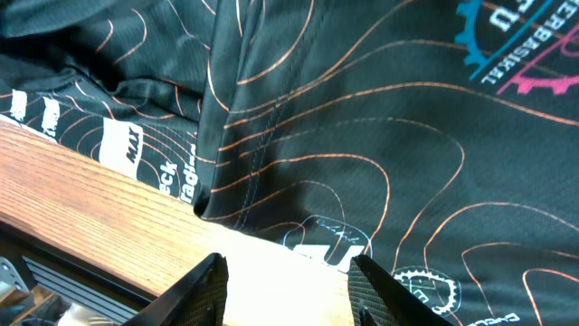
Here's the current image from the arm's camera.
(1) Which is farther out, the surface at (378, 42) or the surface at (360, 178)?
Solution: the surface at (360, 178)
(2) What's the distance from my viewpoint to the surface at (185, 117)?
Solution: 13.7 centimeters
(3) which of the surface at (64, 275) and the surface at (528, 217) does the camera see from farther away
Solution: the surface at (64, 275)
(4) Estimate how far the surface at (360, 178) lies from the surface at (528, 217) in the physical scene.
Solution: 6.5 centimeters
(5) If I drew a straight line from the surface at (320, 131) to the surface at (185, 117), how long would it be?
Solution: 6.4 centimeters
